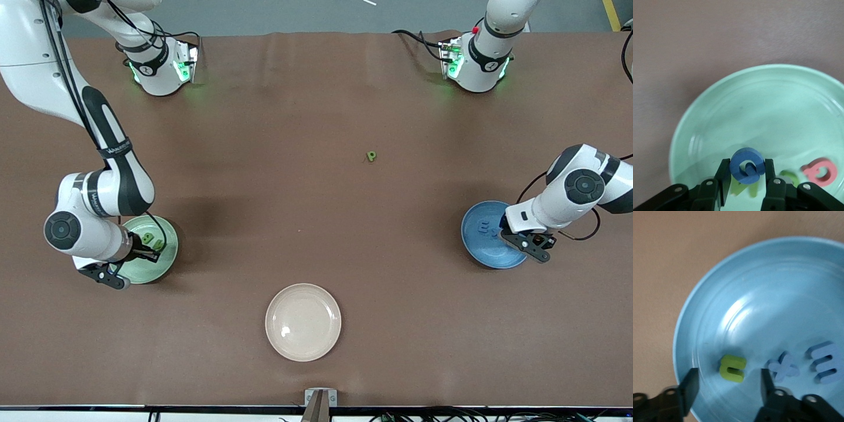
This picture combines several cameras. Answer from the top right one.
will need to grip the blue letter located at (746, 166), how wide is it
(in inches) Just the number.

1.2

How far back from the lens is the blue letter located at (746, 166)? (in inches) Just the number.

5.9

